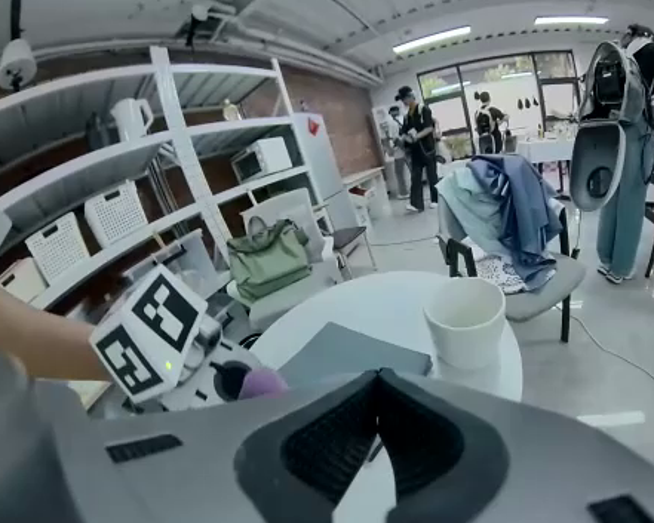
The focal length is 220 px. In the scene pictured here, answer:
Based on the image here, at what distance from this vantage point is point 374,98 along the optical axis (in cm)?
433.2

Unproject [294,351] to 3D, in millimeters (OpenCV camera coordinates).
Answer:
(-66, 171, 419)

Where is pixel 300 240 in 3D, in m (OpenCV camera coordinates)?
(-0.159, -0.122, 1.344)

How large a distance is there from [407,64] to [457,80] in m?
1.15

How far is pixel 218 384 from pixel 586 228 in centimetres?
260.2

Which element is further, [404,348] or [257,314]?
[257,314]

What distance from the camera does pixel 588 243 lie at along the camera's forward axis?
1021mm

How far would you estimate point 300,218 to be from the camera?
53.06 inches

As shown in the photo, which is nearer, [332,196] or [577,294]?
[577,294]

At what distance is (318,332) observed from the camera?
0.41 metres

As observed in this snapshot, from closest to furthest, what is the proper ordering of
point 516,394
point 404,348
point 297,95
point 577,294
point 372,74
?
point 516,394
point 404,348
point 577,294
point 297,95
point 372,74

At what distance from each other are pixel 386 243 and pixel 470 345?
2.28m

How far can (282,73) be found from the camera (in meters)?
2.45

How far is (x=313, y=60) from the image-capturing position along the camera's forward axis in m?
2.47

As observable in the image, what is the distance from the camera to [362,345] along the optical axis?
337 mm

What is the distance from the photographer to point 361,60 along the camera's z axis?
3.40 meters

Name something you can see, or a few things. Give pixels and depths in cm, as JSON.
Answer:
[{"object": "notebook", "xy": [338, 354], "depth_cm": 34.3}]

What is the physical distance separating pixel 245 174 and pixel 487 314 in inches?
78.12
